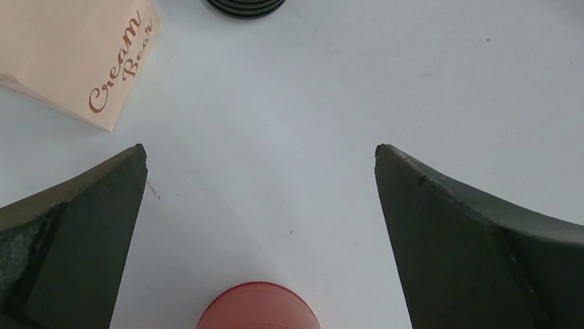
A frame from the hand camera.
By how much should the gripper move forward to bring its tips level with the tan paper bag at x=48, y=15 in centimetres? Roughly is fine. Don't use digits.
Nine centimetres.
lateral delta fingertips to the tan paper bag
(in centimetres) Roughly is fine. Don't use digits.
Eleven centimetres to the left.
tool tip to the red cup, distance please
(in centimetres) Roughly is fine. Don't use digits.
Fourteen centimetres.
